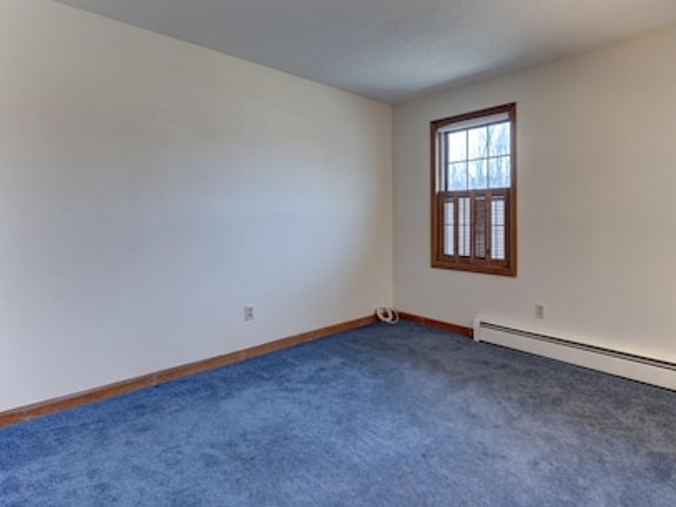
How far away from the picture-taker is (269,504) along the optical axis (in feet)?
6.07

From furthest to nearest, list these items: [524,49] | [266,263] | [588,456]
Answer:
[266,263] > [524,49] > [588,456]

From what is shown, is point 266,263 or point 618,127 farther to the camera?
point 266,263

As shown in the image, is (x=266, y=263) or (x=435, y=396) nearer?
(x=435, y=396)

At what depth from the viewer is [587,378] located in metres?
2.82

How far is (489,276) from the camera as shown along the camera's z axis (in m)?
3.79

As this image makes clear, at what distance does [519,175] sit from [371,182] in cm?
168

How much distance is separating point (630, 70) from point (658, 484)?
2670mm

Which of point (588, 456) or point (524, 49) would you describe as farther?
point (524, 49)

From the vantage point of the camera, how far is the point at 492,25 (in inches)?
103

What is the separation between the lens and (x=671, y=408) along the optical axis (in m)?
2.28

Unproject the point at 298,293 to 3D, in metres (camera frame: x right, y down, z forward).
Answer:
(-0.33, 0.37, 4.06)

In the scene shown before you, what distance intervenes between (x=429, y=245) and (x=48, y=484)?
337 cm

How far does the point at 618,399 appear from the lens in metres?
2.46

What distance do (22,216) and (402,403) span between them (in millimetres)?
2541

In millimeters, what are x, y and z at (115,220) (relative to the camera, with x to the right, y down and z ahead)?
(-1445, -237, 3076)

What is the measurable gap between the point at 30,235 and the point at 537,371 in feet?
11.4

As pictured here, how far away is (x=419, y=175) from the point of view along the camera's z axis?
444cm

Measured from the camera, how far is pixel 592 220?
296cm

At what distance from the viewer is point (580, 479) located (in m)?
1.77

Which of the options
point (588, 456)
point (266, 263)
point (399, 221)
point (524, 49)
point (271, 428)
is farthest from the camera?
point (399, 221)

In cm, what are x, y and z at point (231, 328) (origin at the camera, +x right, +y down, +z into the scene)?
(-82, 60, 365)

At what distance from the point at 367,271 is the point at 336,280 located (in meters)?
0.45
